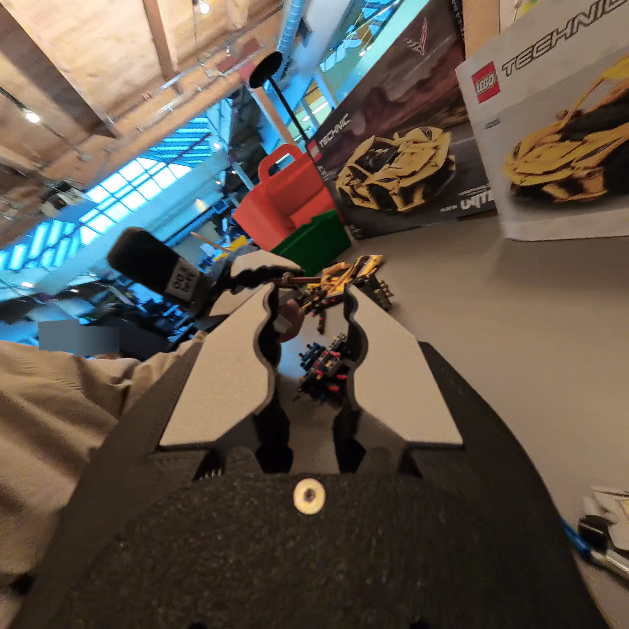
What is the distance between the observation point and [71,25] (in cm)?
265.7

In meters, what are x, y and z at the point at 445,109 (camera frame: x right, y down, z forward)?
(0.176, -0.276, 0.356)

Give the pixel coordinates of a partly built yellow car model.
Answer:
[350, 276]

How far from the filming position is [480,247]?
1.138 feet

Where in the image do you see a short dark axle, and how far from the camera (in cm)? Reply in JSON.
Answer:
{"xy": [299, 280], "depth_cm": 18.6}

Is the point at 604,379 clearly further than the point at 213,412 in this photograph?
Yes

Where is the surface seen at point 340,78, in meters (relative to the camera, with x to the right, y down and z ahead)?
(0.485, -4.441, 4.972)

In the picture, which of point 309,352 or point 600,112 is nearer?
point 600,112

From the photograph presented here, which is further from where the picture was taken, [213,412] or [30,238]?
[30,238]

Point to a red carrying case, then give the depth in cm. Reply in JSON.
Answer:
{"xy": [282, 200], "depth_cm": 83.2}

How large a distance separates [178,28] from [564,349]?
5.391m

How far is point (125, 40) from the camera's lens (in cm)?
315.2

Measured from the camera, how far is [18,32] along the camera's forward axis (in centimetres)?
243.9

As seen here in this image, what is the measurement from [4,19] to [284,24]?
311.0 centimetres

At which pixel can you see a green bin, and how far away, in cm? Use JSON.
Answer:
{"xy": [313, 241], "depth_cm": 67.2}

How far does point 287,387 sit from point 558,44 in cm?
40.8

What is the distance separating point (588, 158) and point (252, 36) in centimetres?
597.5

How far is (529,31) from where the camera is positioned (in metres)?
0.202

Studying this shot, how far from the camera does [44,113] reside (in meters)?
3.247

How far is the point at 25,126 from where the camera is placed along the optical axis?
3.245 meters

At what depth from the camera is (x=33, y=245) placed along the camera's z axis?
15.596 feet
